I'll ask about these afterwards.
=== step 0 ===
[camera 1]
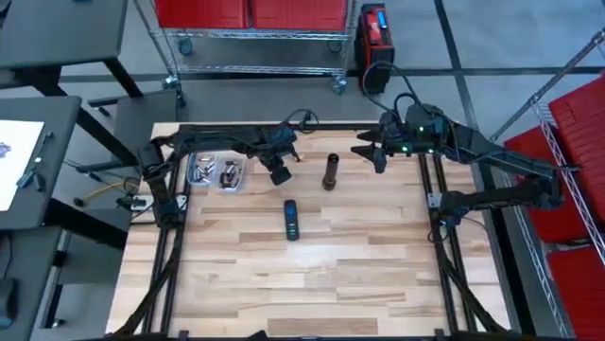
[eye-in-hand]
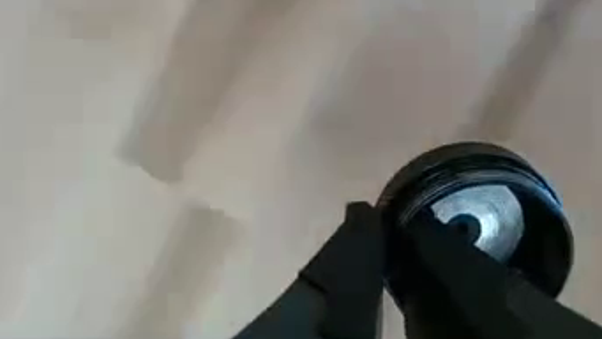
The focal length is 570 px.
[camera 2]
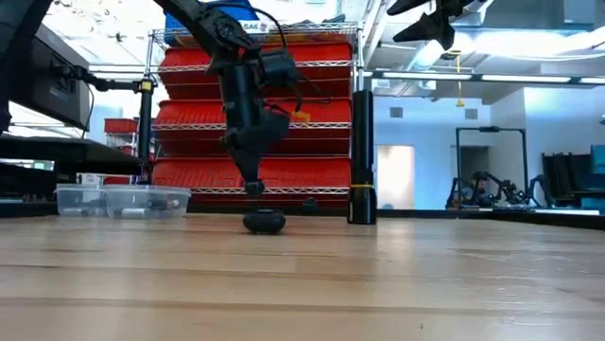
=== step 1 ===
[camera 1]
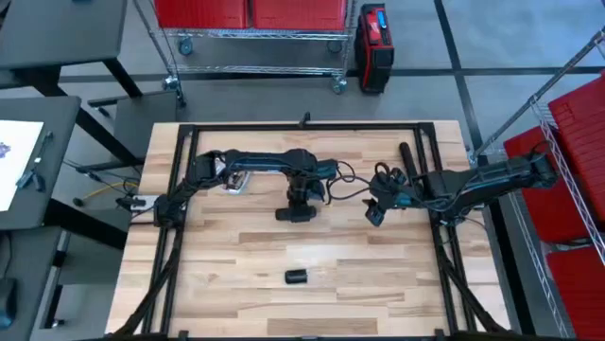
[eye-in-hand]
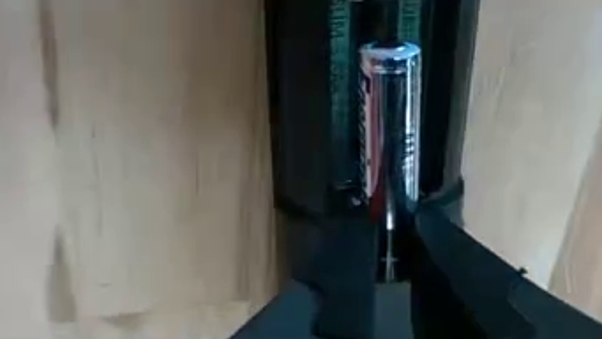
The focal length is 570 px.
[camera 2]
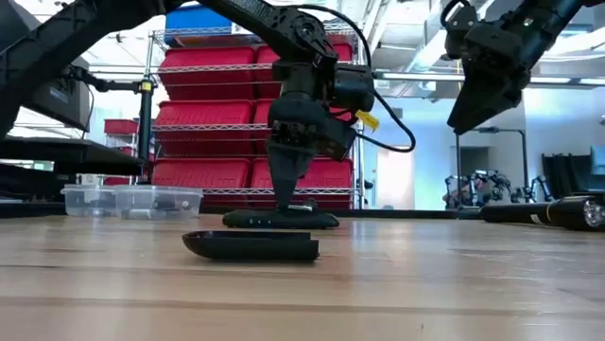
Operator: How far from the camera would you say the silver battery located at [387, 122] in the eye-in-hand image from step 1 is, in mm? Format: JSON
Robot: {"answer_mm": 97}
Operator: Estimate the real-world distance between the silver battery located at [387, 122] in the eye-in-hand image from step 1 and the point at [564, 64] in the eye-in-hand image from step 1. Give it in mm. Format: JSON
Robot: {"answer_mm": 57}
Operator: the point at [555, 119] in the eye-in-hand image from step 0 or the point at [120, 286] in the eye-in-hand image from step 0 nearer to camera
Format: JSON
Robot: {"answer": "point at [555, 119] in the eye-in-hand image from step 0"}
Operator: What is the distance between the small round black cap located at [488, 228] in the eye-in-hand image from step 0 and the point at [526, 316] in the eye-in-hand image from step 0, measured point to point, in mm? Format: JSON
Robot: {"answer_mm": 46}
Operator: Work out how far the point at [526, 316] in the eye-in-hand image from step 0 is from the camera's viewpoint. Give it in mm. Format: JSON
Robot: {"answer_mm": 63}
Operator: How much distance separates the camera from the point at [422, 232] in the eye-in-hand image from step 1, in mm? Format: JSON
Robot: {"answer_mm": 90}
